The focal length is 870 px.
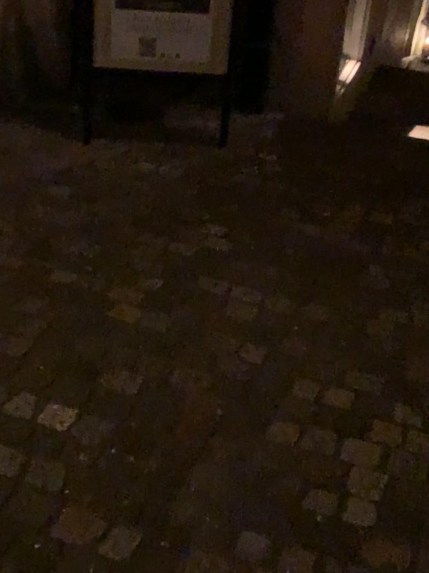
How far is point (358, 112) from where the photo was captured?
176 inches

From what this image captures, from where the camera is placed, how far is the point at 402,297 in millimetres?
2724

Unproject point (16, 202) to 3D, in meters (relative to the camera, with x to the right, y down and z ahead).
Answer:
(-0.68, -0.29, 2.99)

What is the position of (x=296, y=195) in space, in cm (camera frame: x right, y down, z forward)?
(32, -36, 341)

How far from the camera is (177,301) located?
100 inches

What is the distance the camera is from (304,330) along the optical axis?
249 centimetres

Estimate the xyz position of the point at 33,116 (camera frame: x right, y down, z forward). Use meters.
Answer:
(-0.78, -0.73, 3.77)

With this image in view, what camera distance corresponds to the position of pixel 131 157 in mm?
3515

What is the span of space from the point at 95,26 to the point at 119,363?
68.7 inches

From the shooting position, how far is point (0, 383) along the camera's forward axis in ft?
6.87

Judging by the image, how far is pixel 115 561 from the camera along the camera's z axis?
1.67 m

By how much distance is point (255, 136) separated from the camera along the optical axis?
3939mm

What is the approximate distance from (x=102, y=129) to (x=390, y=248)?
1.42m

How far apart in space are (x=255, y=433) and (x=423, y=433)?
0.41 m

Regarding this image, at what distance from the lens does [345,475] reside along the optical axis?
1.95 m
